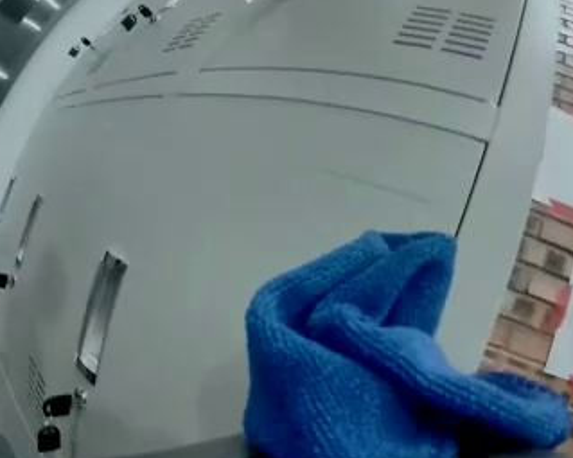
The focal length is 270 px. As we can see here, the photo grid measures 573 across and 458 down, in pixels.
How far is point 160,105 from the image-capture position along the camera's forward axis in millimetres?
269

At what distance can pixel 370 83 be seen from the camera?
16.6cm

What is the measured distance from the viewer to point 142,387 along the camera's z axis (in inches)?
6.50

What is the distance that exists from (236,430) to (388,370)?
0.112m

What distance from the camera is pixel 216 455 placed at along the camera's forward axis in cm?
6.8

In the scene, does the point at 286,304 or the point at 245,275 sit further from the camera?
the point at 245,275

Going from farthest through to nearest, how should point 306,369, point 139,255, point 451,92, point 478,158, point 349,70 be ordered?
point 139,255 > point 349,70 > point 451,92 > point 478,158 > point 306,369

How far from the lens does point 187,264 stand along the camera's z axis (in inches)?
6.92

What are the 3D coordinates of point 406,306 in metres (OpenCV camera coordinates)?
(0.040, 0.026, 0.083)

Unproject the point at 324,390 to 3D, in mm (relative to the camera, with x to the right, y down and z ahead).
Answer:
(7, 38, 58)

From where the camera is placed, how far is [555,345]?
1.028 ft

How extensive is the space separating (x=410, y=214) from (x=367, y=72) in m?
0.111

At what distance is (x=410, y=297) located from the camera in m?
0.083

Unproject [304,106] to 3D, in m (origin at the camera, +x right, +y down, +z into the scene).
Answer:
(0.009, -0.081, 0.181)

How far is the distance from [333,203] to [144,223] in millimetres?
149

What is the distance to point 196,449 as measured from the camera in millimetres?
70

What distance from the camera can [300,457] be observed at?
0.054m

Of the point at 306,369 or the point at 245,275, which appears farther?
the point at 245,275

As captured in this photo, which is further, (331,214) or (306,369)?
(331,214)

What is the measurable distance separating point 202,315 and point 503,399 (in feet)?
0.505

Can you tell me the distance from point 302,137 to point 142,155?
15.8cm

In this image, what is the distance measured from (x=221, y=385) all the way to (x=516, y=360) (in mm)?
528

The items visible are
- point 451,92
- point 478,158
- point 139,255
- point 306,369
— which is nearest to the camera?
point 306,369
